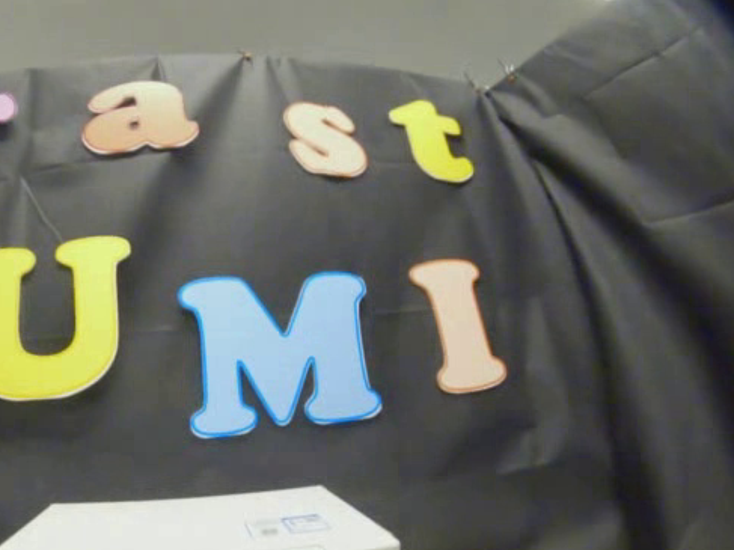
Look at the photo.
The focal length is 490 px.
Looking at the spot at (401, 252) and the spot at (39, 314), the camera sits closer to the spot at (39, 314).
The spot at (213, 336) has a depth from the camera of 81.6cm.
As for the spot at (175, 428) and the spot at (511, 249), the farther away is the spot at (511, 249).
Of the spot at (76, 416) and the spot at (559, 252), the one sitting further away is the spot at (559, 252).
